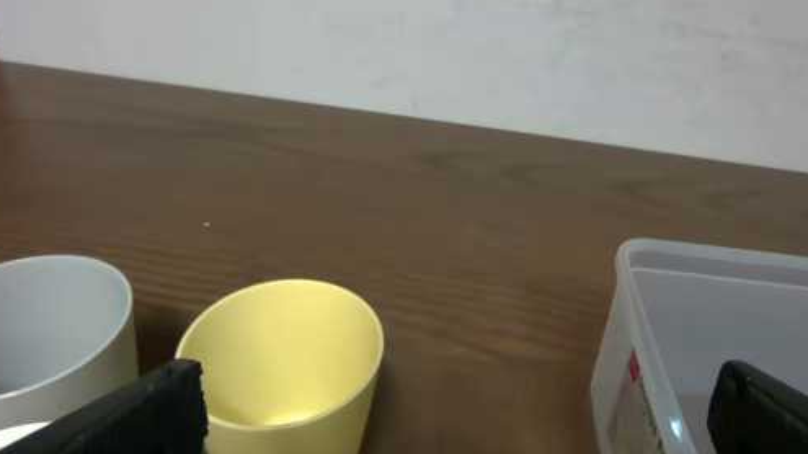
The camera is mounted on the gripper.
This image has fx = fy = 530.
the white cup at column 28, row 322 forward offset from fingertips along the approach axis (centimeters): 11.7
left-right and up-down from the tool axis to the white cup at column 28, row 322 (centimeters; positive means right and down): -18.9, 7.9
